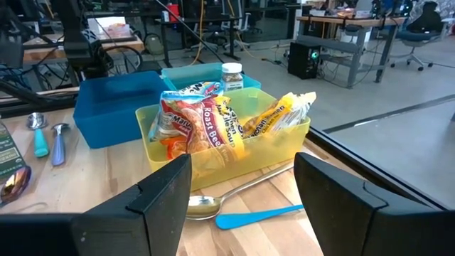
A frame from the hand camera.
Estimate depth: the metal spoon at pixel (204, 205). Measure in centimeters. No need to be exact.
About 28 centimeters.
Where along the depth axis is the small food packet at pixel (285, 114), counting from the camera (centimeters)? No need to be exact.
The camera is 33 centimeters from the small food packet at pixel (285, 114).
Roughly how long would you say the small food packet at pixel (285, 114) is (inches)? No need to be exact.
Probably 4 inches.
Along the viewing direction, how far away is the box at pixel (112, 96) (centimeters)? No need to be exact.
It's about 62 centimeters away.
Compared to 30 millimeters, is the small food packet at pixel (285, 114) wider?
yep
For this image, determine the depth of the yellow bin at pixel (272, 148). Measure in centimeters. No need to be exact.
The depth is 35 centimeters.
